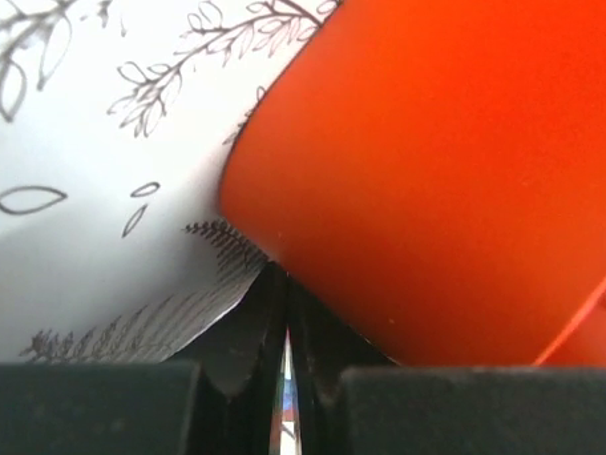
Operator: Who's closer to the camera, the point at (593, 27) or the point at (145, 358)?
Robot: point at (593, 27)
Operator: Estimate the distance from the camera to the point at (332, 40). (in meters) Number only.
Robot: 0.08
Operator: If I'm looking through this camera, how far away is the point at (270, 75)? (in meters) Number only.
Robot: 0.08
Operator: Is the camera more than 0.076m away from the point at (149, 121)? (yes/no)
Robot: no
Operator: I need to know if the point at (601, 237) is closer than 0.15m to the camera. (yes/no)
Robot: yes
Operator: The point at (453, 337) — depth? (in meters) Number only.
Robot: 0.07
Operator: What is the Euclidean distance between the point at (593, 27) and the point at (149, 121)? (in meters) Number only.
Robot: 0.06
